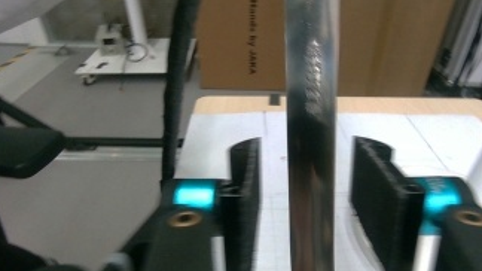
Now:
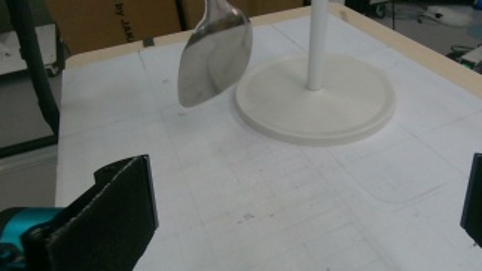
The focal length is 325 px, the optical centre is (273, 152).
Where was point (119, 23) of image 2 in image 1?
[248, 52]
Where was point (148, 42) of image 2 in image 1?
[274, 100]
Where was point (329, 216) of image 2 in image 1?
out of view
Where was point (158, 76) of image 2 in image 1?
[277, 149]
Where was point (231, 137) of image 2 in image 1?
[340, 262]
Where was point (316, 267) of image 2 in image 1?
out of view
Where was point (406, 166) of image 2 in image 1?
out of view
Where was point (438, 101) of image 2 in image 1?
out of view
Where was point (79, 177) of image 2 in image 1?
hidden
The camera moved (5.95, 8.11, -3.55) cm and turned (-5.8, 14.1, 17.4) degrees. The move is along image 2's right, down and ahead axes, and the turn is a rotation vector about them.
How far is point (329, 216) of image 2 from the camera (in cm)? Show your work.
Same point in image 1: out of view, so can't triangulate
Estimated depth ≈ 28.6 cm
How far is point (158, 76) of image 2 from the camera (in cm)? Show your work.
Same point in image 1: (277, 149)
Lens distortion: small
Corrected for the turn = (277, 149) rotated by (5.8, -14.1, -17.4) degrees = (190, 127)
Parallax in y = 127 − 76 = 51 px
Pixels from centre = 127 − 152 = -25 px
Depth = (focal length × move down − pixels from centre × move ahead) / parallax = (325 × 8.11 − (-25) × (-3.55)) / 51 = (2635.75 − 88.75) / 51 = 2547 / 51 = 49.9 cm
